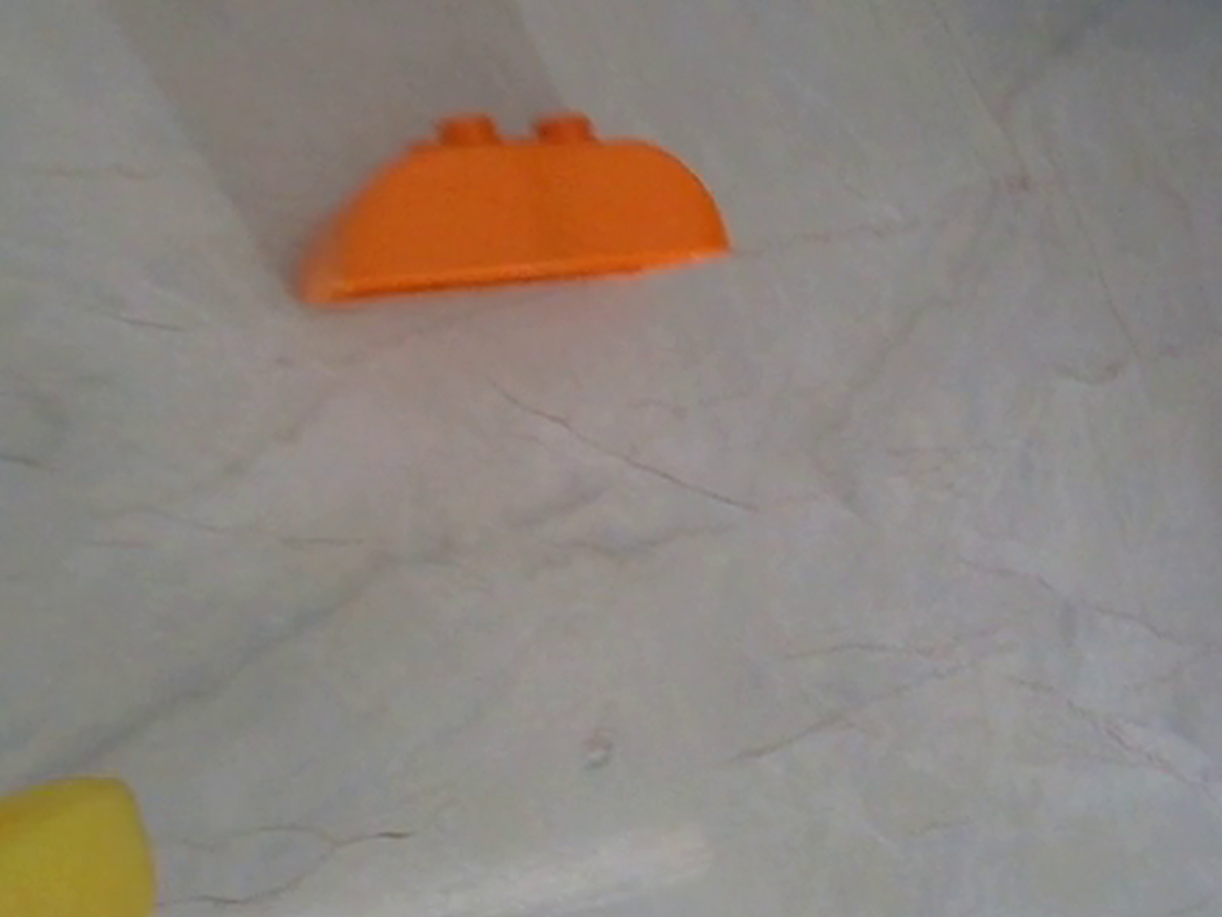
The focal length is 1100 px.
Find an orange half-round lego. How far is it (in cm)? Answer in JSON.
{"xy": [514, 214], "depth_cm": 16.1}
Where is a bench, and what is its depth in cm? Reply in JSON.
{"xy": [929, 584], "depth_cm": 24.5}
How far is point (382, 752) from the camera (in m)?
0.183
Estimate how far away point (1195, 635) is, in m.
0.293
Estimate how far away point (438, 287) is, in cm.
18.3
